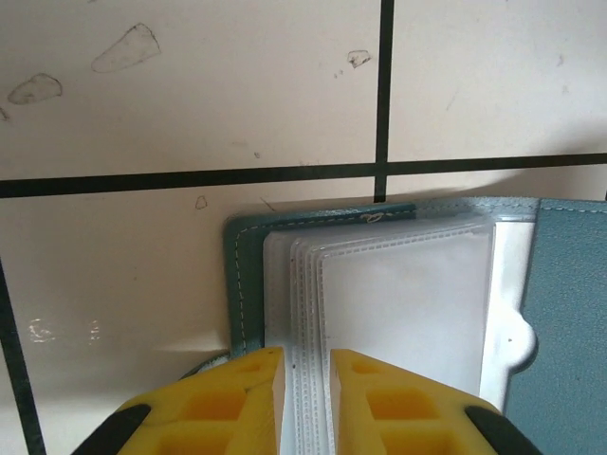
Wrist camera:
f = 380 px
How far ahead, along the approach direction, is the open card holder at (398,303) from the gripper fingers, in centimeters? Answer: 1.5 cm.
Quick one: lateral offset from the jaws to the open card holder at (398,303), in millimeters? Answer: Right by 25 mm.
